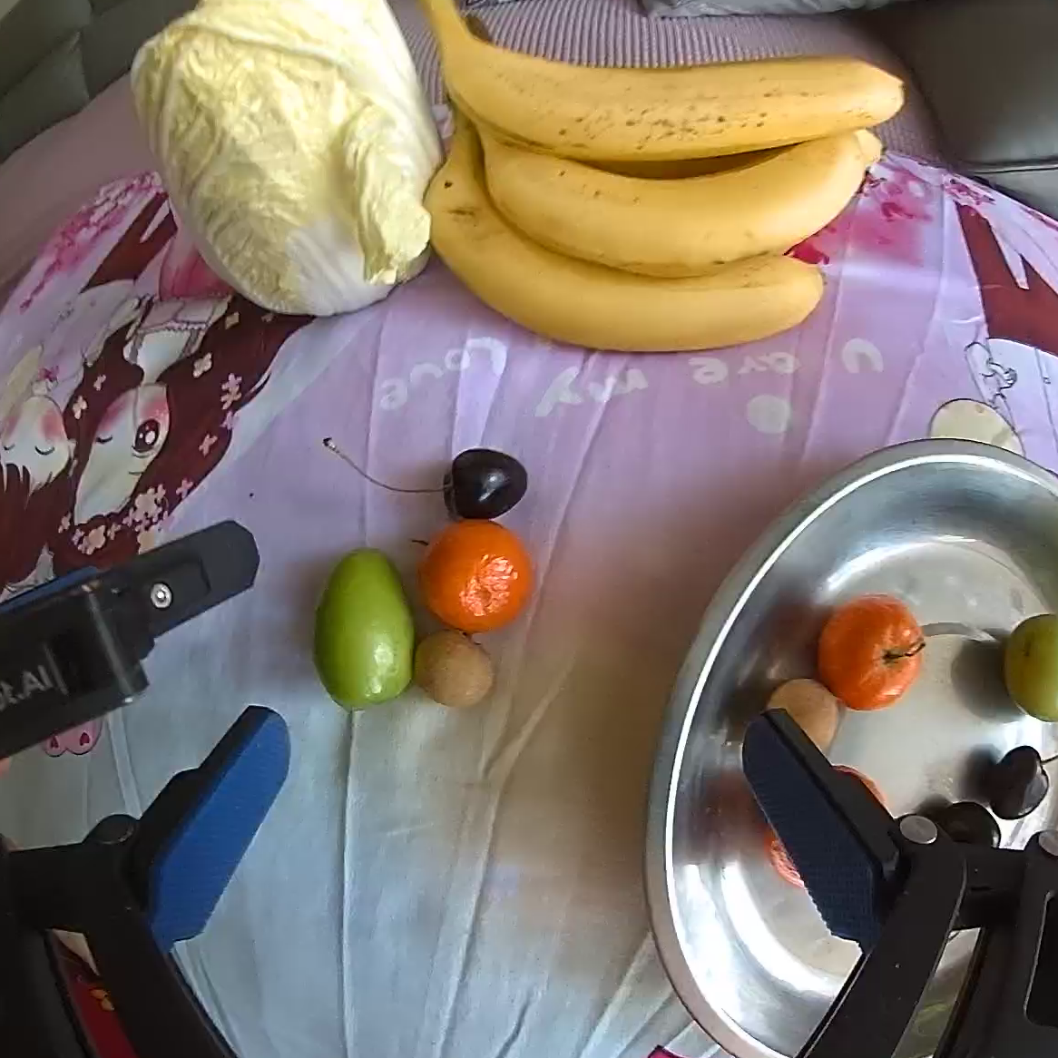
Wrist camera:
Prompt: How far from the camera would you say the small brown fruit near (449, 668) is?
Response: 17.8 cm.

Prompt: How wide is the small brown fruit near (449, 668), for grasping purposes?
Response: 2.8 cm.

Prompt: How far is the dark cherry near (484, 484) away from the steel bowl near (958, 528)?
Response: 18.3 cm.

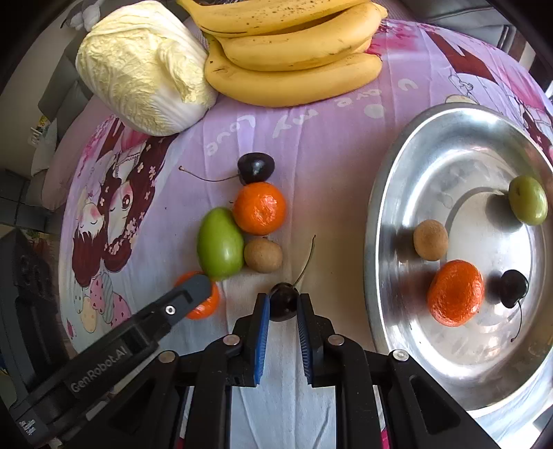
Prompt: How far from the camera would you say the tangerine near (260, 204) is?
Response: 13.7 cm.

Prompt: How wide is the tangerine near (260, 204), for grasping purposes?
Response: 3.6 cm.

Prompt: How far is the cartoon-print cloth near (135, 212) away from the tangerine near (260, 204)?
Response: 18.3 cm.

